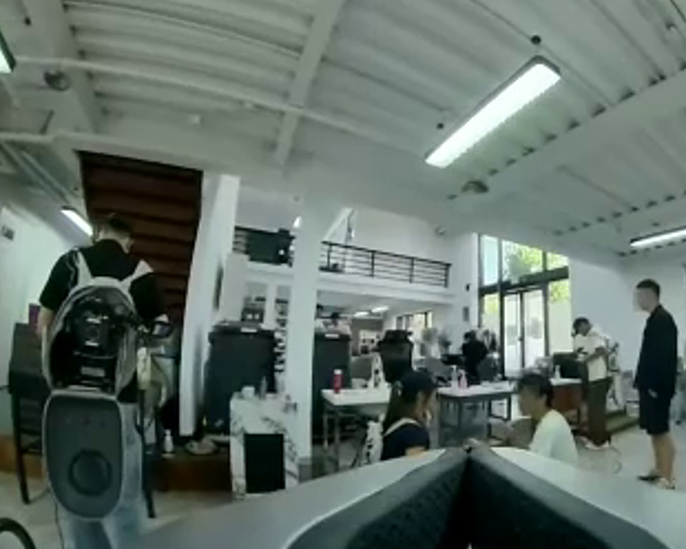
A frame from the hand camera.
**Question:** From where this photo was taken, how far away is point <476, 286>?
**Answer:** 5.213m

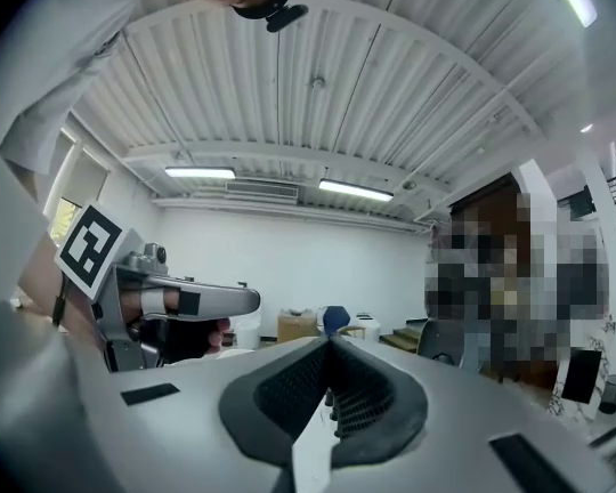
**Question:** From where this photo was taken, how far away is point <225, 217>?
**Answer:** 3.649m

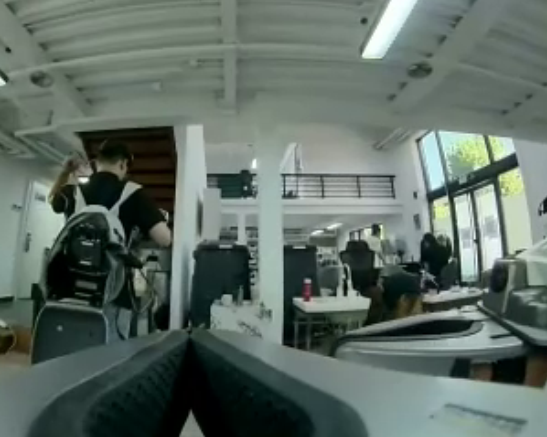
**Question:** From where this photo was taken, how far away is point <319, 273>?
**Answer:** 3.063m

